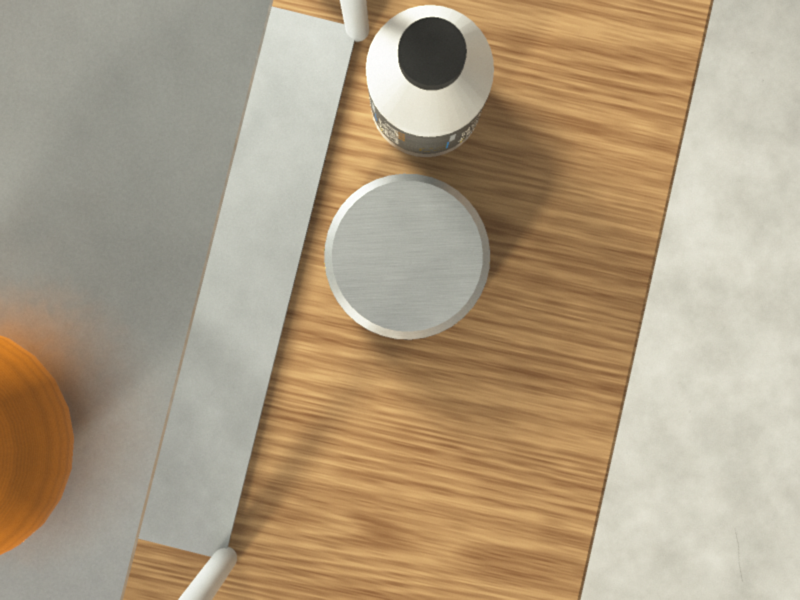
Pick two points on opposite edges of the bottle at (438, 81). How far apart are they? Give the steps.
Real span ~ 5.8 cm
Opposite edges: (367, 81), (492, 81)
Span in pixels = 492 - 367 = 125 px
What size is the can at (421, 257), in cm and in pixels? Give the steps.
Real span ~ 8.4 cm
Opposite edges: (324, 257), (489, 257)
Span in pixels = 489 - 324 = 165 px
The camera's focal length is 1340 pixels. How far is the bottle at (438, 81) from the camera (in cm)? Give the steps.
Distance from the camera = focal length * real span / span in pixels = 1340 * 5.8 / 125 = 62.2 cm
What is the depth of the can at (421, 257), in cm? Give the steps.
Distance from the camera = focal length * real span / span in pixels = 1340 * 8.4 / 165 = 68.2 cm
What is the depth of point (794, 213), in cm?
154.3
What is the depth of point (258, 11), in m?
0.392
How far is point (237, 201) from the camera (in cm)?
71.1
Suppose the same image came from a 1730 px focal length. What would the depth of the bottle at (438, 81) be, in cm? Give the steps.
Distance from the camera = focal length * real span / span in pixels = 1730 * 5.8 / 125 = 80.3 cm
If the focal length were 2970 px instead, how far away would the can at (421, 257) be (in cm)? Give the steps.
Distance from the camera = focal length * real span / span in pixels = 2970 * 8.4 / 165 = 151.2 cm
